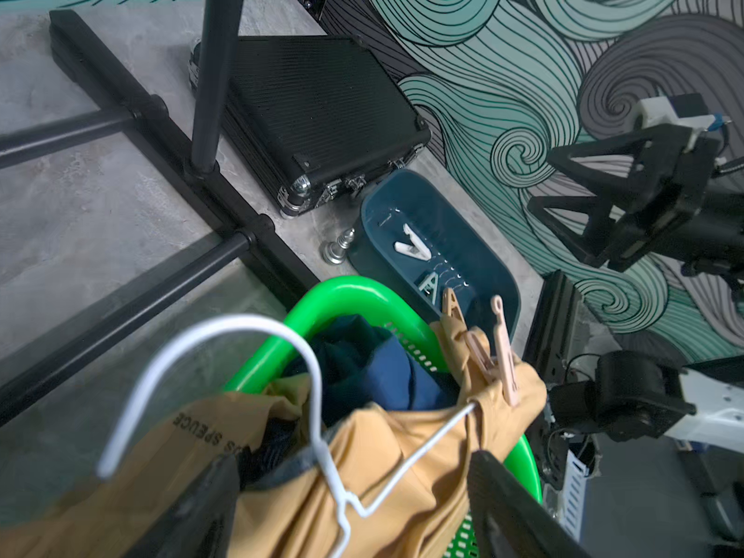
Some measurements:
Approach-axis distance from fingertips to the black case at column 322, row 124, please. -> The black case at column 322, row 124 is 14.3 in ahead.
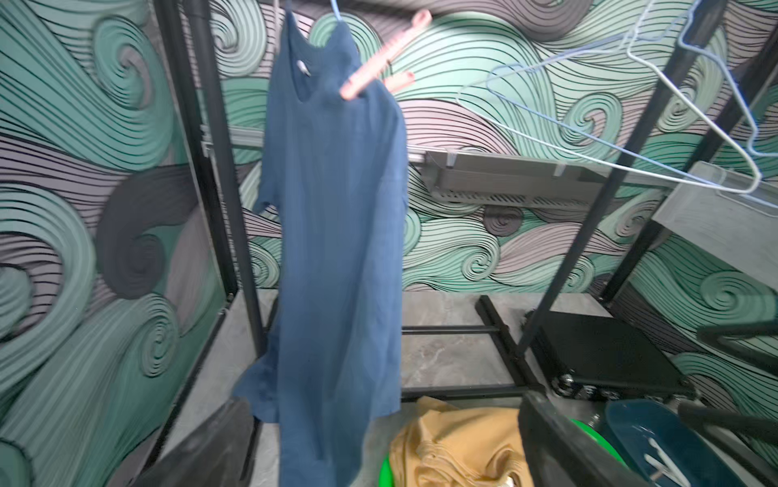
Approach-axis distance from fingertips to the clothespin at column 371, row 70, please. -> The clothespin at column 371, row 70 is 6.2 in ahead.
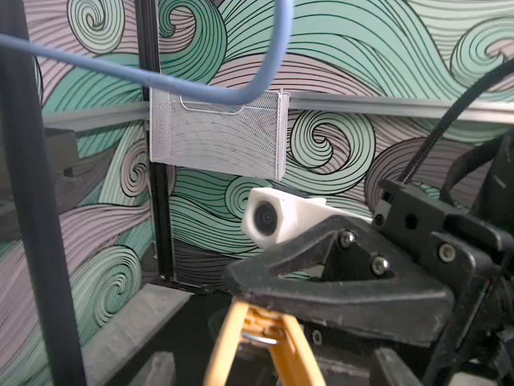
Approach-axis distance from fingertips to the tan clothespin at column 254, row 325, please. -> The tan clothespin at column 254, row 325 is 0.7 in ahead.
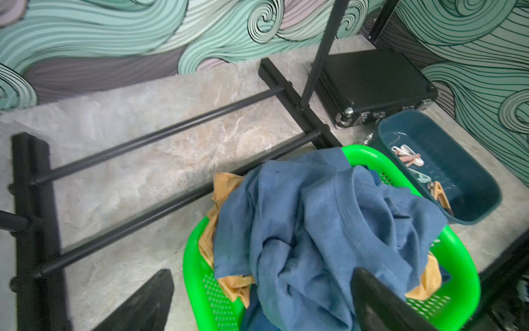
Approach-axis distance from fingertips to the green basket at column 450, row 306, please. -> The green basket at column 450, row 306 is 3.3 in ahead.
